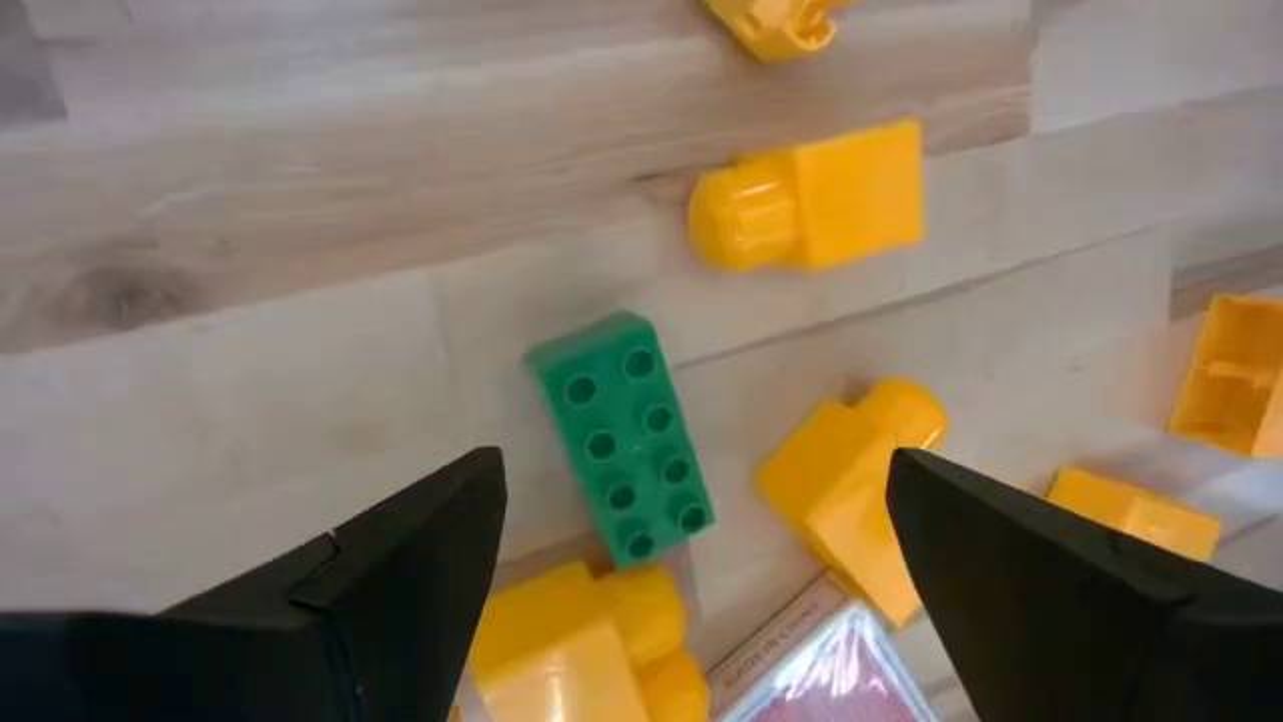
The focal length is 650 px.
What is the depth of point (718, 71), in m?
0.17
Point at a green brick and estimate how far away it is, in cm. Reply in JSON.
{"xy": [598, 368], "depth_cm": 16.2}
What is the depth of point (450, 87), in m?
0.15
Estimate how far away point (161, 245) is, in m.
0.14
